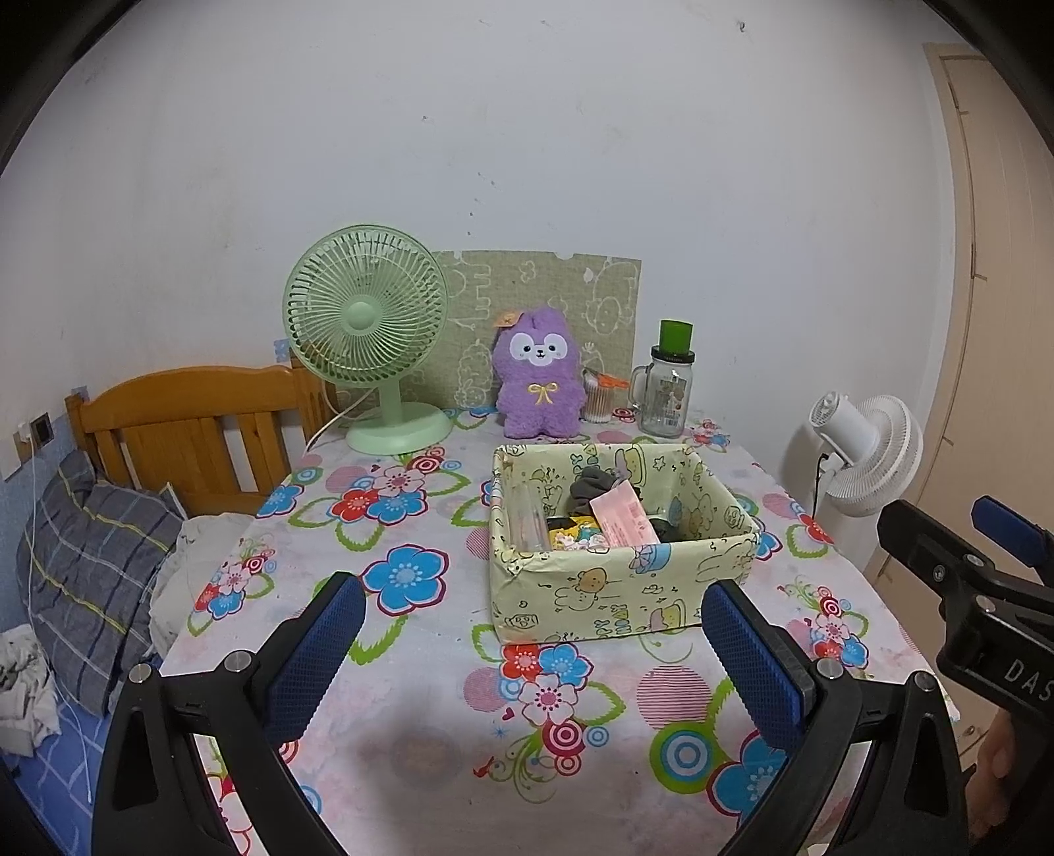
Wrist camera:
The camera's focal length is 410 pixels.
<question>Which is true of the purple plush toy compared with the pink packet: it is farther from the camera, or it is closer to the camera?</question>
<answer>farther</answer>
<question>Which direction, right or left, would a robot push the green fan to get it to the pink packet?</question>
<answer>right</answer>
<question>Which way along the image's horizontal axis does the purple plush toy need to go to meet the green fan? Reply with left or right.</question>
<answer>left</answer>
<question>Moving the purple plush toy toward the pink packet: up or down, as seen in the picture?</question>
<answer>down</answer>
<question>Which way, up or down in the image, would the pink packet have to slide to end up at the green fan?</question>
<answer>up</answer>
